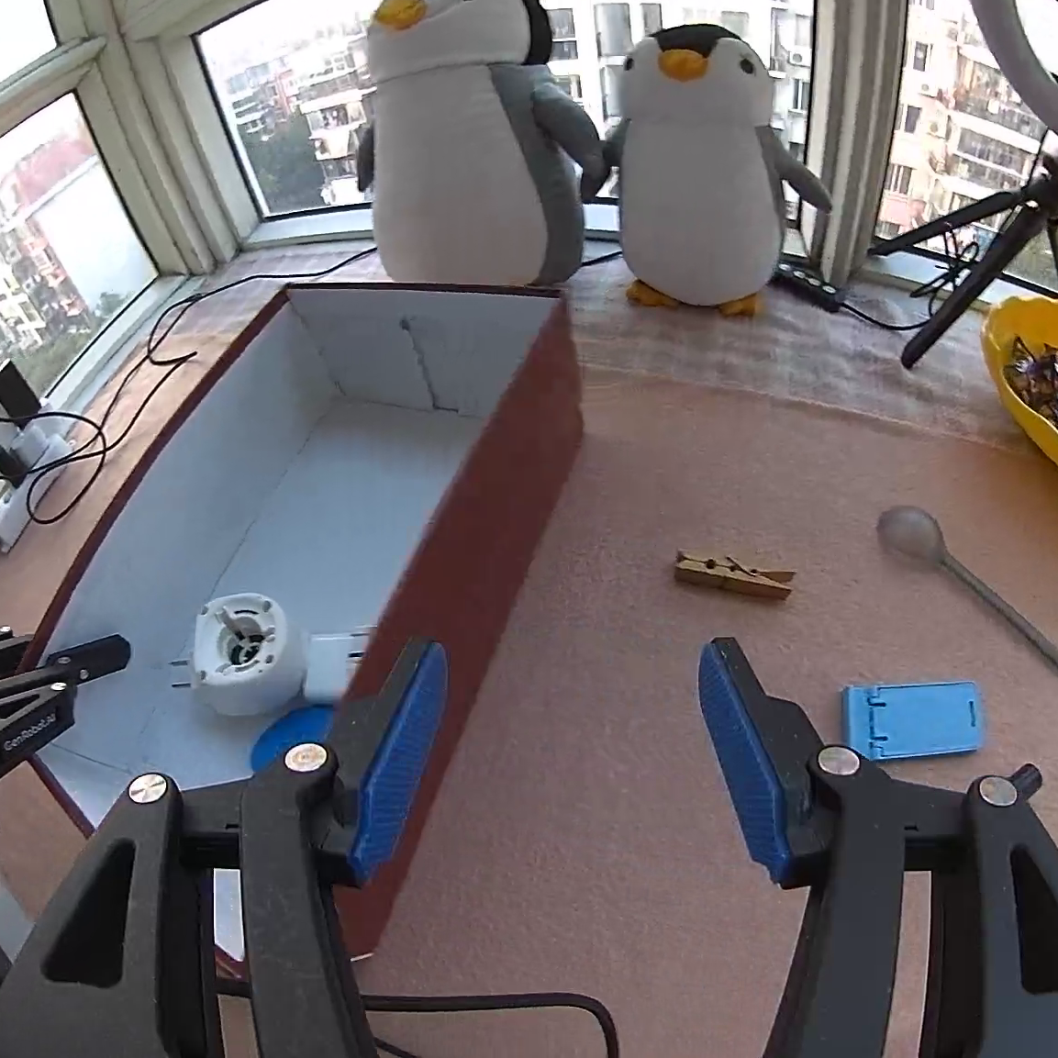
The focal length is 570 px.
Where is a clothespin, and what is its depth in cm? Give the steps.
Pixel: (734, 574)
Edges: (673, 563), (792, 588)
Size in pixels = √((792 − 673)² + (588 − 563)²) = 122 px
Physical size ≈ 6.0 cm
Distance = focal length × physical size / size in pixels = 570 × 6.0 / 122 = 28.0 cm
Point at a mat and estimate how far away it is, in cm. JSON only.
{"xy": [752, 508], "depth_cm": 29.7}
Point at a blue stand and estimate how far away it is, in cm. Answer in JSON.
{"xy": [913, 719], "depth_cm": 21.5}
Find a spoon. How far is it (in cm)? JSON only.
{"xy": [973, 577], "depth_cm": 25.1}
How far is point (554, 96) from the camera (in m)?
0.32
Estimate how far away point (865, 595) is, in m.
0.26
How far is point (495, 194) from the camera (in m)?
0.36
